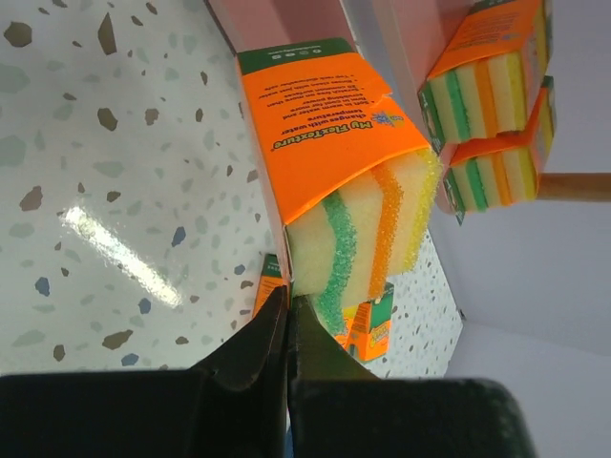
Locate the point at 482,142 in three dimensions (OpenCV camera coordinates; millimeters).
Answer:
(167, -87, 362)

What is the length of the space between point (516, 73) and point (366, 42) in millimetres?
317

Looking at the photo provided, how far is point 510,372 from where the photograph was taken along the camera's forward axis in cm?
95.8

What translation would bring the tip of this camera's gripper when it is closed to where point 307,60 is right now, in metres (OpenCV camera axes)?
(0.007, -0.102, 0.018)

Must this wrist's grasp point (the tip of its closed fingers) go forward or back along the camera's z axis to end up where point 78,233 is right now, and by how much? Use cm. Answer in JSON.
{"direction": "forward", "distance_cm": 15.5}

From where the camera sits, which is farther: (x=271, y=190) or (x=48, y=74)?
(x=48, y=74)

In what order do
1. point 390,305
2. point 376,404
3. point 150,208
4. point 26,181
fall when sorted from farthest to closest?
point 390,305 → point 150,208 → point 26,181 → point 376,404

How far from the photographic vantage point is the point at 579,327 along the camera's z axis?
854mm

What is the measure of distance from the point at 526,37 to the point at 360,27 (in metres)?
0.305

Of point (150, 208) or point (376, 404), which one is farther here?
point (150, 208)

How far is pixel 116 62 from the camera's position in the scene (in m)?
0.311

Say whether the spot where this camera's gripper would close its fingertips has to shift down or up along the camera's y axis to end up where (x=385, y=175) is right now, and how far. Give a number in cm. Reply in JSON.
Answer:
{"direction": "up", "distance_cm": 4.4}

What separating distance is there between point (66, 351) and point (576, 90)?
630 millimetres

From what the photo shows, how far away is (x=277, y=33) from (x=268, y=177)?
34.5 cm

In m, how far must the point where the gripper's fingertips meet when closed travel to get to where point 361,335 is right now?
0.460

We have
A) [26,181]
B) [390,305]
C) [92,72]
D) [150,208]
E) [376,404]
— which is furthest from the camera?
[390,305]

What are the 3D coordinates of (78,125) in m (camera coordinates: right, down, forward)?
(-0.186, -0.085, 0.294)

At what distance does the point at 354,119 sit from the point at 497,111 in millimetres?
236

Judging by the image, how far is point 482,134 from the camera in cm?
33.4

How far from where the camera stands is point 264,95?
15.0 cm

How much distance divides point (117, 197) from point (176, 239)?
6.9cm

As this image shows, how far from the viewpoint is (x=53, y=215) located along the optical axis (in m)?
0.288

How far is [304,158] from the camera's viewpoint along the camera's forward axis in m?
0.127

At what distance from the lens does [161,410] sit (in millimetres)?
31

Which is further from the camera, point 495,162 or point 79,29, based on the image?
point 495,162

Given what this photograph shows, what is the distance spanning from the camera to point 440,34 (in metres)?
0.326

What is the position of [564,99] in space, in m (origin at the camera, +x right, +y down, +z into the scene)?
(0.333, -0.174, 0.484)
